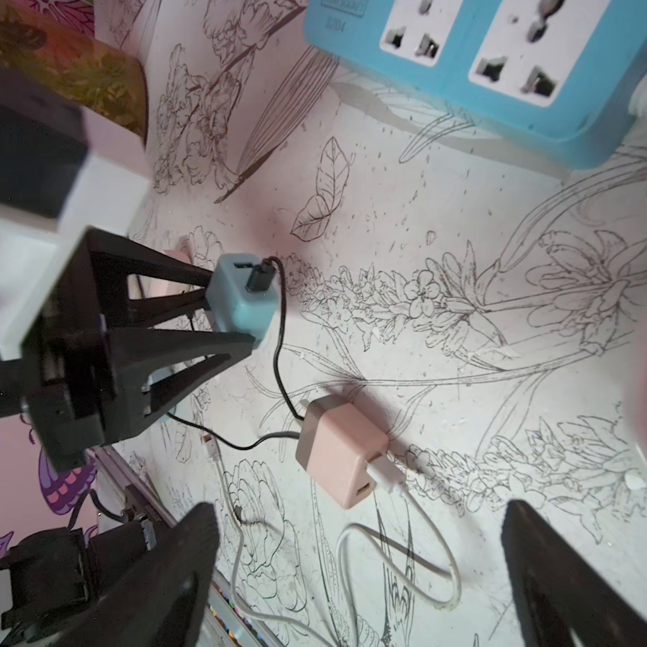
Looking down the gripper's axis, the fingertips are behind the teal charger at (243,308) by five inches.
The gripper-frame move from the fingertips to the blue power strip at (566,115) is two inches to the right, four inches up and two inches forward.
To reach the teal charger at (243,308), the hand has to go left.
